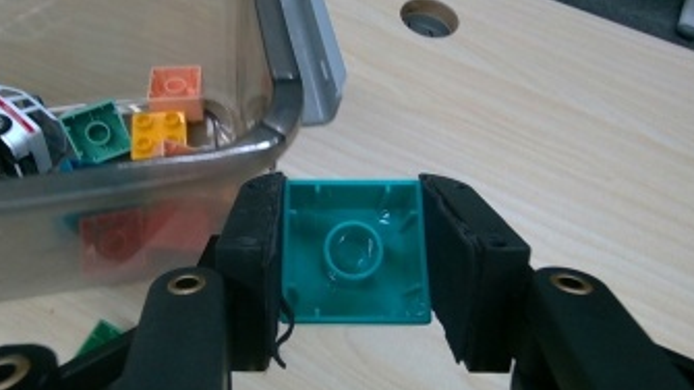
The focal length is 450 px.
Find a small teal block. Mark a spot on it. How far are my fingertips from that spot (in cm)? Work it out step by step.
Where the fingertips would meet: at (349, 215), depth ≈ 11.2 cm
Small teal block: at (355, 264), depth ≈ 9.6 cm
Ahead = object depth - fingertip depth = 9.6 - 11.2 = -1.6 cm
Right of the fingertips ≈ 0.0 cm
Down from the fingertips ≈ 0.9 cm
Total distance = sqrt(ahead^2 + right^2 + down^2) = sqrt((-1.6)^2 + 0.0^2 + 0.9^2) = 1.8 cm
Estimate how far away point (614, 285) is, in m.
0.266
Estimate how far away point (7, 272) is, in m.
0.195
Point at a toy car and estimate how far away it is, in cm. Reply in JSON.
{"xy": [11, 131], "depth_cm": 23.5}
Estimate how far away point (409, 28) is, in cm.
38.6
